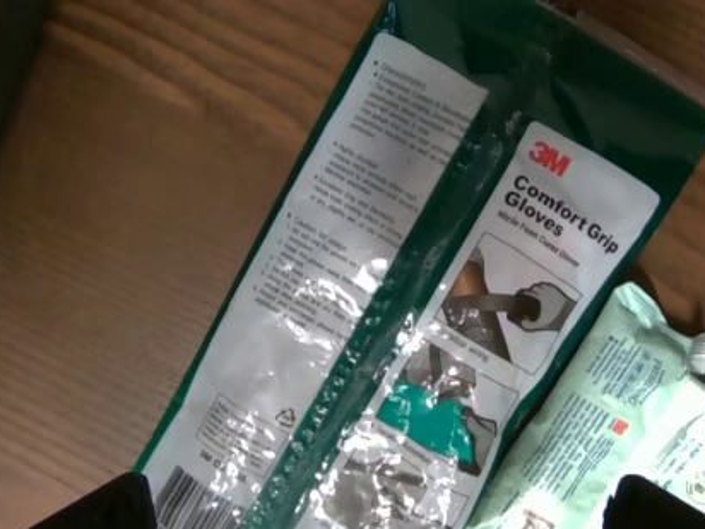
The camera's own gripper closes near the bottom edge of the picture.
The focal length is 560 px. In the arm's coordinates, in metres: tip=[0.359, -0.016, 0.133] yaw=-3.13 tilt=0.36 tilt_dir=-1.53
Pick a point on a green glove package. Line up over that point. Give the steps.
Green glove package: pixel (505, 146)
Going straight down, the gripper lands at: (376, 362)
Error right in the image ~ 0.048 m
Error up in the image ~ 0.083 m
Image right, in the arm's axes = (cos(yaw), sin(yaw)) = (cos(-3.13), sin(-3.13)) = (-1.000, -0.012)
Image up, in the arm's axes = (-sin(yaw), cos(yaw)) = (0.012, -1.000)
Move = error right * image right + error up * image up = 0.048 * (-1.000, -0.012) + 0.083 * (0.012, -1.000) = (-0.047, -0.084) m
Target = tip + move = (0.359, -0.016) + (-0.047, -0.084) = (0.312, -0.100) m
Distance to move = sqrt((-0.047)**2 + (-0.084)**2) = 0.096 m
Lined up to begin with (within 0.02 m)? 0.096 >= 0.02, so no
